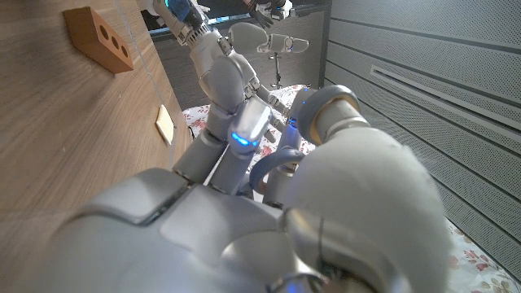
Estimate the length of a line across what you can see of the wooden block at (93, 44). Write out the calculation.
Physical size: about 6.3 cm
Endpoints: (85, 53), (110, 28)
Apparent size = sqrt((110 - 85)^2 + (53 - 28)^2) = 35 px
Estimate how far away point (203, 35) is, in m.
0.288
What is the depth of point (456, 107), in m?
1.090
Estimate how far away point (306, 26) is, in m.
1.984
